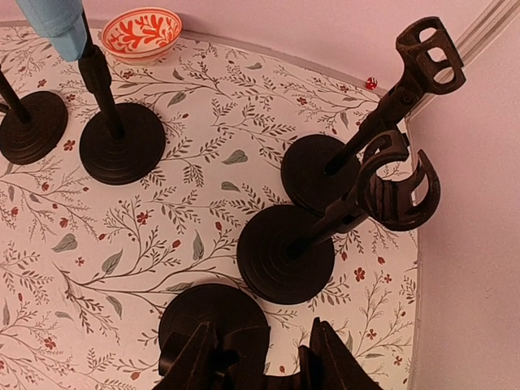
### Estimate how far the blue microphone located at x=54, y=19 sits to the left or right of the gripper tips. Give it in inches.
left by 4.3

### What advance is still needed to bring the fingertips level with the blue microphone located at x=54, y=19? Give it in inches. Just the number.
2.5

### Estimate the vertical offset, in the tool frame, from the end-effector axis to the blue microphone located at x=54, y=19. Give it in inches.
up by 5.0

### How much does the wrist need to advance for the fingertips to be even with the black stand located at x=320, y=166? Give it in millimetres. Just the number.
262

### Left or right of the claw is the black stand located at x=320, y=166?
right

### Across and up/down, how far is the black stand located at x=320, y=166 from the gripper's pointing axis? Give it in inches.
right by 2.9 / down by 1.1

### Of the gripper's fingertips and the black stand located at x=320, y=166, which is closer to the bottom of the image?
the gripper's fingertips

